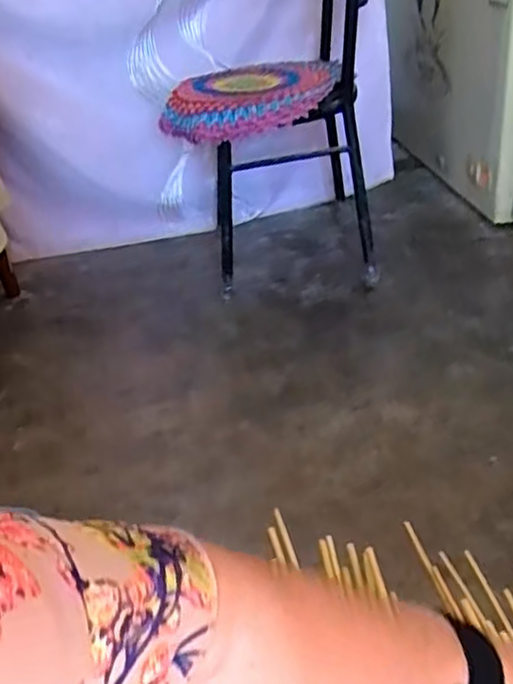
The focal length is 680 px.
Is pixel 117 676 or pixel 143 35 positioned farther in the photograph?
pixel 143 35

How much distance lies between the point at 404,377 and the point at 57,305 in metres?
0.849

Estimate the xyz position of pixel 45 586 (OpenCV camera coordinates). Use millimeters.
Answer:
(-65, 75, 208)

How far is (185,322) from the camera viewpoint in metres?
1.640

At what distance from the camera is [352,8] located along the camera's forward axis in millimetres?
1425

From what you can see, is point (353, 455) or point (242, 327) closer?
point (353, 455)

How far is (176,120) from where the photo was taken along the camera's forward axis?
1.579 metres

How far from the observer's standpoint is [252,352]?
1.430 m

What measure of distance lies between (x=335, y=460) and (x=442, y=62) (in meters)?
1.508

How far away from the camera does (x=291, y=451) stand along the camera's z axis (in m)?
1.102

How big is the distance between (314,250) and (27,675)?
1.611 meters

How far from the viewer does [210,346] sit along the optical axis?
57.71 inches

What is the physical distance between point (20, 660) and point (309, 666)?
12.3cm

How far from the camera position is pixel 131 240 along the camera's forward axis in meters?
1.937

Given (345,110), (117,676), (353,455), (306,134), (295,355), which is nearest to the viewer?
(117,676)

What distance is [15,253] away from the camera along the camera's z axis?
1.836m

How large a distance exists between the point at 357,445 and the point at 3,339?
3.308 feet

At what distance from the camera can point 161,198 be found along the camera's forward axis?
1.908m

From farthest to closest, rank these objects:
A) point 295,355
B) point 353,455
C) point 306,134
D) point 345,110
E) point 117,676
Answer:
point 306,134 → point 345,110 → point 295,355 → point 353,455 → point 117,676

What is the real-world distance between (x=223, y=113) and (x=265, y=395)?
60.6 centimetres

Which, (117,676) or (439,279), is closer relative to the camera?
(117,676)

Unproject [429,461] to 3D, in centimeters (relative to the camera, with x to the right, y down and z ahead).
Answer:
(27.5, 19.1, 107.5)

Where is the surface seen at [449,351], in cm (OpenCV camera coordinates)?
(37.8, 2.0, 132.4)
